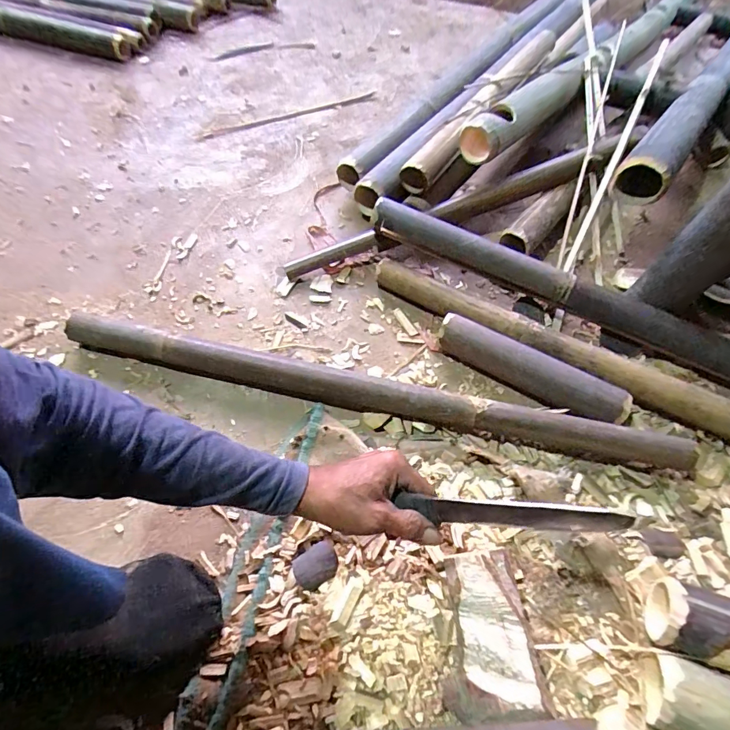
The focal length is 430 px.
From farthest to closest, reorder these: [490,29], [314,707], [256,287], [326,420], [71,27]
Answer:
[490,29], [71,27], [256,287], [326,420], [314,707]

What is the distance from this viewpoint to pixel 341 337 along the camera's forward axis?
655mm

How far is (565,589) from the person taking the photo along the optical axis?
1.566ft

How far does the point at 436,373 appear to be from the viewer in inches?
24.72

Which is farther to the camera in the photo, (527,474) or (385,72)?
(385,72)

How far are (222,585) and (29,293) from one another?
0.56 metres

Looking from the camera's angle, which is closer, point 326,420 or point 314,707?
point 314,707

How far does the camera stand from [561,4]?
3.927ft

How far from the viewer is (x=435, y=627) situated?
45.9 cm

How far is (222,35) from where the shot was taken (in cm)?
110.0

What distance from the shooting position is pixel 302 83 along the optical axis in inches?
39.73

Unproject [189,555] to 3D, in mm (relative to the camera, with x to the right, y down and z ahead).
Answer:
(-204, 222, 496)

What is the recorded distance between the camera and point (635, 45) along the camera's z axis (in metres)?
1.04

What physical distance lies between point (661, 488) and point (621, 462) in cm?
5.3

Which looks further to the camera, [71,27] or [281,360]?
[71,27]

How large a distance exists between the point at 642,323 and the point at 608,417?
0.18 meters

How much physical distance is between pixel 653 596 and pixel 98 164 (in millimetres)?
1133

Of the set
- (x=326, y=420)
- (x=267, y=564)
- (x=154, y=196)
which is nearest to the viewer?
(x=267, y=564)

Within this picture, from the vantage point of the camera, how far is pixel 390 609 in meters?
0.47

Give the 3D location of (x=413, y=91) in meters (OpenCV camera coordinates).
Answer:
(0.111, -0.629, 0.982)

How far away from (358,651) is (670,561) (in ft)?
1.20

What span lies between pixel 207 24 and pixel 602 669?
60.97 inches

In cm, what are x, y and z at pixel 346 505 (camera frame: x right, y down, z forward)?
(-1.6, 12.2, 36.9)
